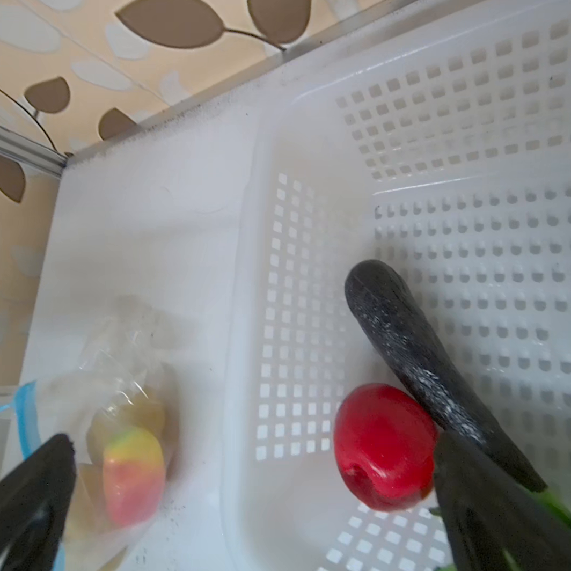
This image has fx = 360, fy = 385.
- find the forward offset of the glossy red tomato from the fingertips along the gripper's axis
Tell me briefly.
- 7.2 cm forward.
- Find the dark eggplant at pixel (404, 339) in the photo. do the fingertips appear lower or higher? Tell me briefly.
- The fingertips are lower in the photo.
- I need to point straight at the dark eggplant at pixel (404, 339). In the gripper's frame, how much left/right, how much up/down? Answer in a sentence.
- It's 9.2 cm right and 5.6 cm down in the gripper's frame.
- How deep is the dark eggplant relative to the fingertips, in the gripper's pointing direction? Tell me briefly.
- Something like 10.9 cm.
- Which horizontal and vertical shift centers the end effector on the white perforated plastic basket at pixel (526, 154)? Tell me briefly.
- Shift it 17.2 cm right and 3.5 cm up.
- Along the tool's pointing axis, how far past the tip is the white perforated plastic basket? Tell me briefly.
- Around 16.4 cm forward.
